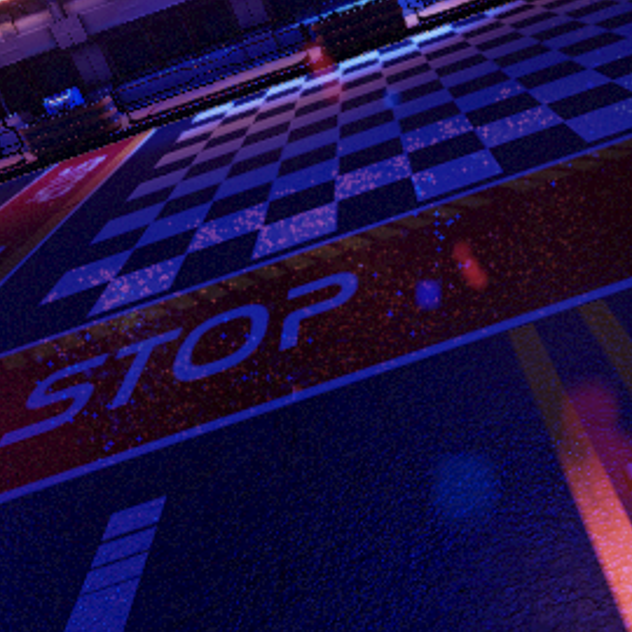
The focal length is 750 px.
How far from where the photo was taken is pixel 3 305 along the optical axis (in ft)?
32.0

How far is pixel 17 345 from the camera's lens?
8.30 metres

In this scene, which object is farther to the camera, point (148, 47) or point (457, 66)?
point (148, 47)

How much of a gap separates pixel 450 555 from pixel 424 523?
0.26 metres

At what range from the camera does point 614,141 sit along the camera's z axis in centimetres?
688

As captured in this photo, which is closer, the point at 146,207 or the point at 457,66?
the point at 146,207

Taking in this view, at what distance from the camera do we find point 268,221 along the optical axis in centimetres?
878

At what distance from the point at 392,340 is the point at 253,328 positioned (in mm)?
1479

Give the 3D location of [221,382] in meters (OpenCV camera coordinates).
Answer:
(-0.66, 0.44, 5.85)

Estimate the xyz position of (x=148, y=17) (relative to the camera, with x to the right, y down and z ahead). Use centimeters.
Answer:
(-485, -884, 2151)

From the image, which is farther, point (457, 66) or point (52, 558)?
point (457, 66)

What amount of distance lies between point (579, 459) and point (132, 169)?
1251 cm

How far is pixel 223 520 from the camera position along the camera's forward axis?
14.7 feet

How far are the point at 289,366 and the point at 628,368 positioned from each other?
2.46 meters

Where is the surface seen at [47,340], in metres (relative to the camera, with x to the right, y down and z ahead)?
(-2.63, 0.15, 8.08)

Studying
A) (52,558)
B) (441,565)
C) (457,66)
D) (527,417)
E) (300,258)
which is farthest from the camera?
(457,66)

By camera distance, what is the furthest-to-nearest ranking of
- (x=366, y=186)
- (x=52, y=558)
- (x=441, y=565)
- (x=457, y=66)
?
(x=457, y=66) > (x=366, y=186) > (x=52, y=558) > (x=441, y=565)

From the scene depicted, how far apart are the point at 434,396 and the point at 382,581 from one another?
128 cm

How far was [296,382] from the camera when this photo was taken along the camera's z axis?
5412 millimetres

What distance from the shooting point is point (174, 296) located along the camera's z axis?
7.81 meters

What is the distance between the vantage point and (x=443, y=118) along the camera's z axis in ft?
32.3

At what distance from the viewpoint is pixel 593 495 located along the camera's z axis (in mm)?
3495

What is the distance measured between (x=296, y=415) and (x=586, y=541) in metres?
2.19
